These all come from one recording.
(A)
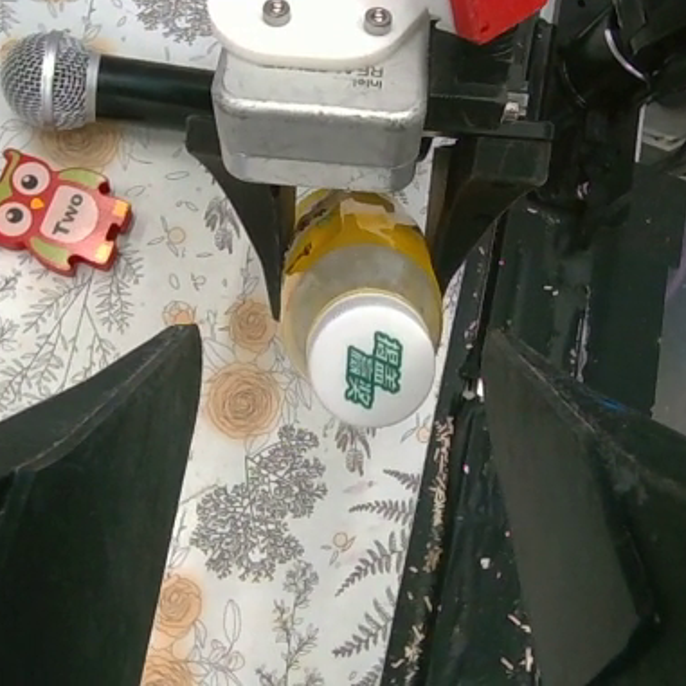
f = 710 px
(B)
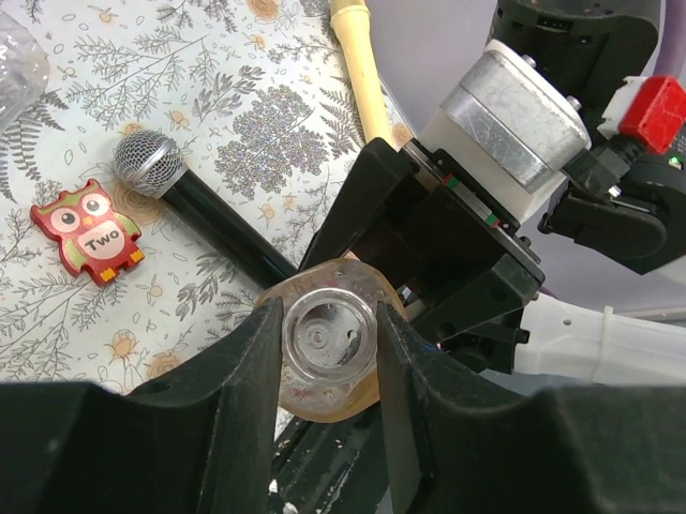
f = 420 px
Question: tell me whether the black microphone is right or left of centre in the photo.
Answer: left

